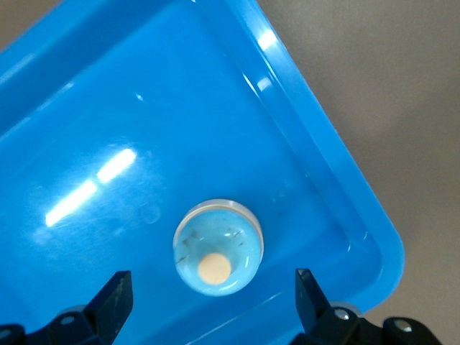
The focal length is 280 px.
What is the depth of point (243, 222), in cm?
18.4
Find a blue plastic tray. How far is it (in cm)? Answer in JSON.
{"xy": [316, 150], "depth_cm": 17.0}
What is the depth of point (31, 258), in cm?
21.7
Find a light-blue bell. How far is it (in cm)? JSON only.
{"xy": [217, 248], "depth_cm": 17.4}
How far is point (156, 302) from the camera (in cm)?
22.1
